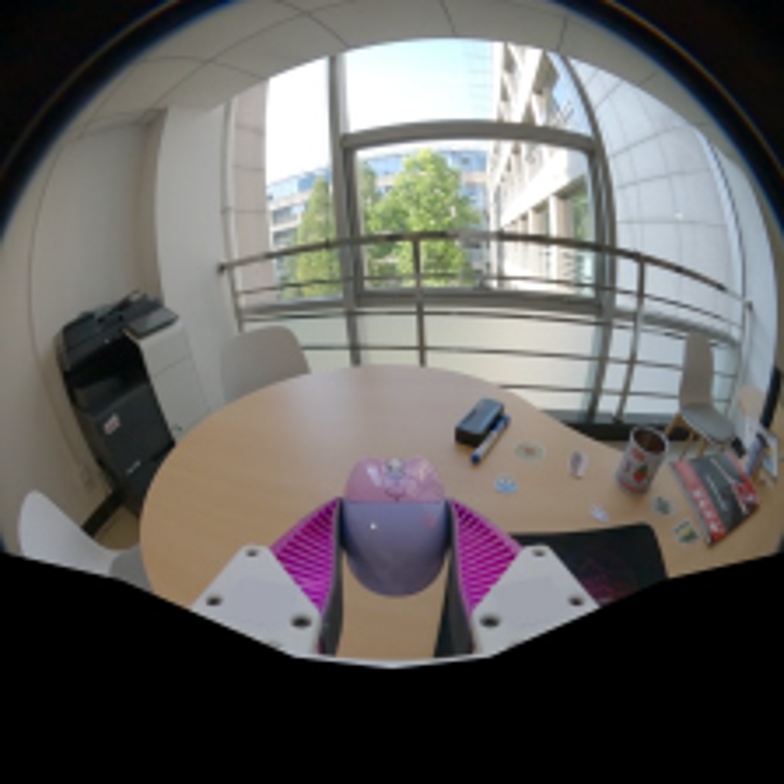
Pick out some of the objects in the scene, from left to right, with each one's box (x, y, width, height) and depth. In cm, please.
1. white cabinet: [130, 318, 80, 123], 112.6 cm
2. white chair: [220, 326, 88, 76], 114.6 cm
3. black eraser: [455, 399, 49, 45], 49.6 cm
4. blue marker pen: [472, 416, 39, 50], 51.8 cm
5. small sticker: [494, 476, 24, 18], 41.5 cm
6. small sticker: [514, 441, 32, 21], 46.8 cm
7. small sticker: [570, 452, 18, 28], 42.7 cm
8. patterned mug: [616, 427, 52, 67], 34.9 cm

